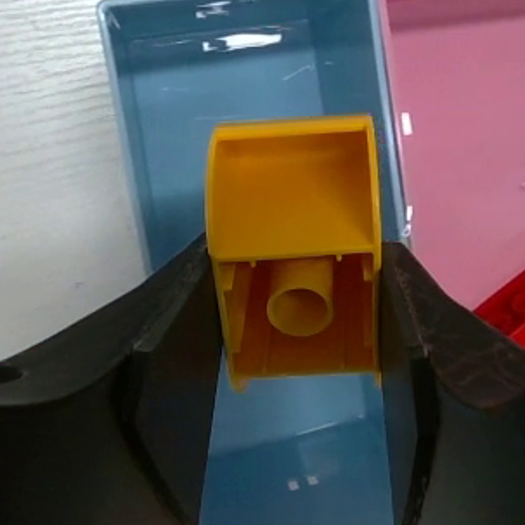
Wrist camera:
I'm curious how wide the yellow-orange lego at (291, 187) is. Give it in cm. No need to be exact.
Answer: 3 centimetres
The yellow-orange lego at (291, 187) — depth (cm)? No need to be exact.
Answer: 14 centimetres
What's the physical length of the yellow-orange lego at (291, 187) (cm)? No need to be exact.
Answer: 5 centimetres
